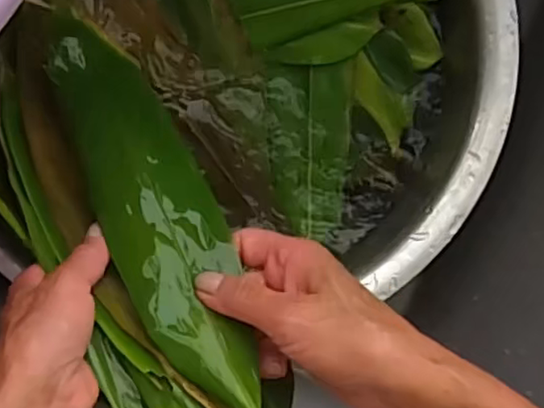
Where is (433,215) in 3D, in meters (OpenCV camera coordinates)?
(0.114, 0.009, 0.482)

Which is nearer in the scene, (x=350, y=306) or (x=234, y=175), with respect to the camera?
(x=350, y=306)

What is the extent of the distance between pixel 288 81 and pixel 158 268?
0.23 meters

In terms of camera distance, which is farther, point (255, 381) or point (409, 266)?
point (409, 266)

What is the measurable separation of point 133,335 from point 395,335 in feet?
0.41

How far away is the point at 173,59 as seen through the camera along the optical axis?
0.49 meters

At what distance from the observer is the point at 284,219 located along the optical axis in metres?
0.51

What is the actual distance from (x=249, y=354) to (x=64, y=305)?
0.304 feet

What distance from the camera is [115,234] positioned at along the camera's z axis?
336mm

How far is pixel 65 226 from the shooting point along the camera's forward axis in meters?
0.35

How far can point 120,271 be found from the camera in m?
0.33

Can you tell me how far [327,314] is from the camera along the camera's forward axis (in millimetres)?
285

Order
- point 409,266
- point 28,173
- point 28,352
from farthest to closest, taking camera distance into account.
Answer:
point 409,266 > point 28,173 > point 28,352

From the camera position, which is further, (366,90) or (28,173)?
(366,90)

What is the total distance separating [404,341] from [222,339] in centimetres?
8.5

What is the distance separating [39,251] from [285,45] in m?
0.26

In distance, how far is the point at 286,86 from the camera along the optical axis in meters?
0.50

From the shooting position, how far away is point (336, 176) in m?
0.51

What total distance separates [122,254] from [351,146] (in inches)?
9.52

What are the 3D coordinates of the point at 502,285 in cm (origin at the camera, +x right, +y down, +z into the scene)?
(16.3, 5.9, 48.8)

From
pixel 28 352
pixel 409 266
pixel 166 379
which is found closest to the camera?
pixel 28 352

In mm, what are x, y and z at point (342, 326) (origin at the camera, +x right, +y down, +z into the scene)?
(30, 53, 282)

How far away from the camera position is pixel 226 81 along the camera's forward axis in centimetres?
49.9
